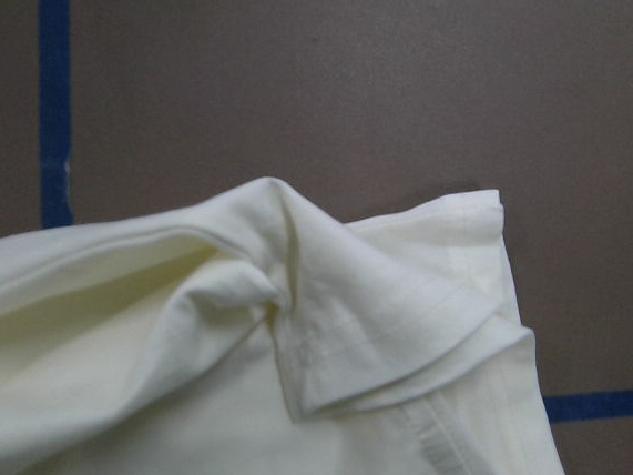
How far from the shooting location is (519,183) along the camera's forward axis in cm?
19.1

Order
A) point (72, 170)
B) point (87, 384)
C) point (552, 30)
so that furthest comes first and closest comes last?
point (552, 30) > point (72, 170) > point (87, 384)

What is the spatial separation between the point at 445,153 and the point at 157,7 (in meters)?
0.115

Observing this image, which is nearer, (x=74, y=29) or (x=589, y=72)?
(x=74, y=29)

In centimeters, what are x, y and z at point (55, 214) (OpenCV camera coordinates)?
(-8.6, -0.8, 17.2)

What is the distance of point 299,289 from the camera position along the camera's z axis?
16.3 cm

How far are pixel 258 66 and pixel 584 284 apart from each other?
0.146 metres

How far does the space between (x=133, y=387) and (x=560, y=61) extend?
19.3cm

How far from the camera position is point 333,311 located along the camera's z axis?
16.2cm

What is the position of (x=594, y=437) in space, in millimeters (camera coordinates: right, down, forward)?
(103, 74, 186)

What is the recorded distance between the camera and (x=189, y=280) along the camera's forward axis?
0.154 meters

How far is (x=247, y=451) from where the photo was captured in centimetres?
16.2

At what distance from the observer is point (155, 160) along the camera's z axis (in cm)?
17.7

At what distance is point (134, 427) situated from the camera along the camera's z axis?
158mm

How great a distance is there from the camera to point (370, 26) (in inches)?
7.51

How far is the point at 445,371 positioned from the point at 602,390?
0.233 ft

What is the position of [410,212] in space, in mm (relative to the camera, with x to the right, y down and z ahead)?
(33, -9, 176)

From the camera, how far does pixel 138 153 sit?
0.581 ft

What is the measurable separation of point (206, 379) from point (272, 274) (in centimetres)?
3.9

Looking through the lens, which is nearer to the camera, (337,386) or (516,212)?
(337,386)

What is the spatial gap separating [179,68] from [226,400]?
4.48 inches

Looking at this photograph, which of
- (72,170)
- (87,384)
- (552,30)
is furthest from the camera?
(552,30)

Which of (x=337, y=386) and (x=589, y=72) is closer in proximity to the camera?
(x=337, y=386)
